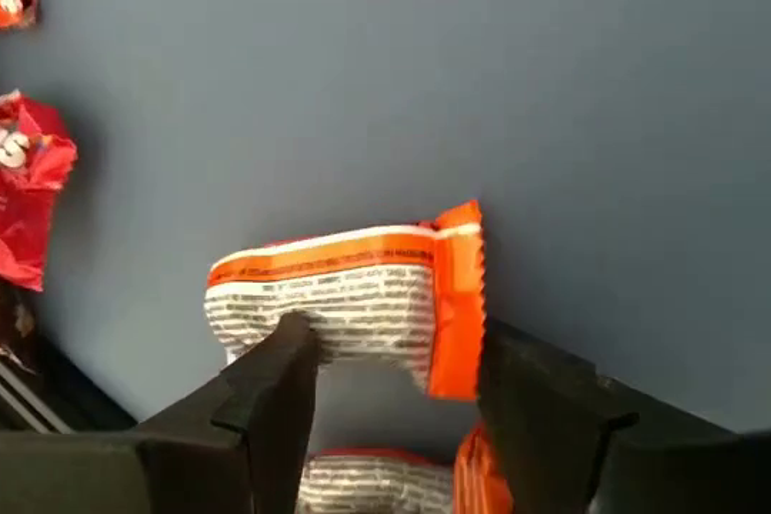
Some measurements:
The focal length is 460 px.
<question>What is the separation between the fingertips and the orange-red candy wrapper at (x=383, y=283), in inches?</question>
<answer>0.8</answer>
